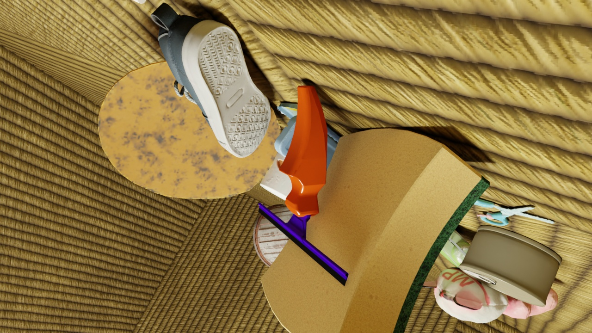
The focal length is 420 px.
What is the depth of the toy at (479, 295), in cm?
76.6
